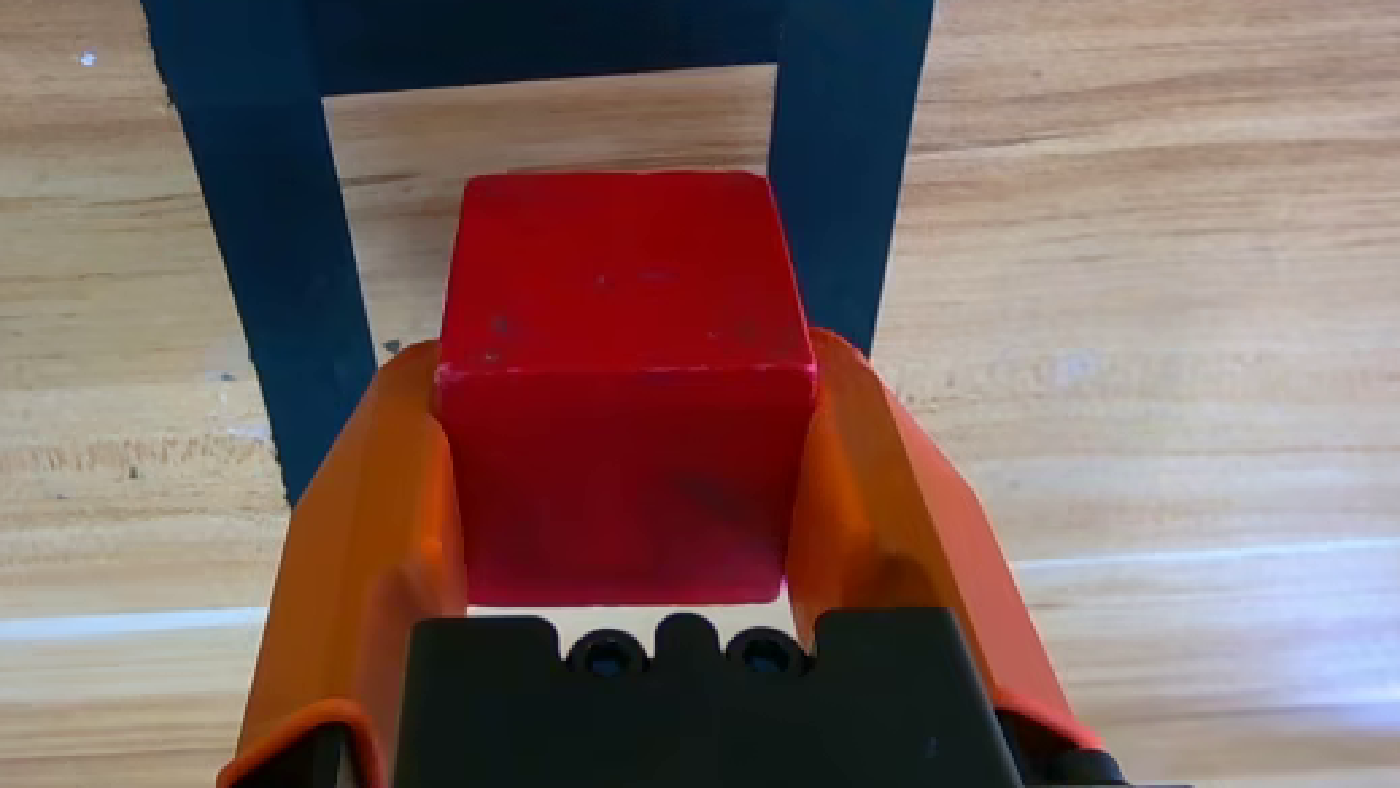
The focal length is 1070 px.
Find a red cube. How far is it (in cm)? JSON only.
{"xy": [624, 379], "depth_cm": 11.1}
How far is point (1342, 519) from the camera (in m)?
0.21
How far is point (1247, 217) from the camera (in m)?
0.16
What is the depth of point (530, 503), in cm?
12.1
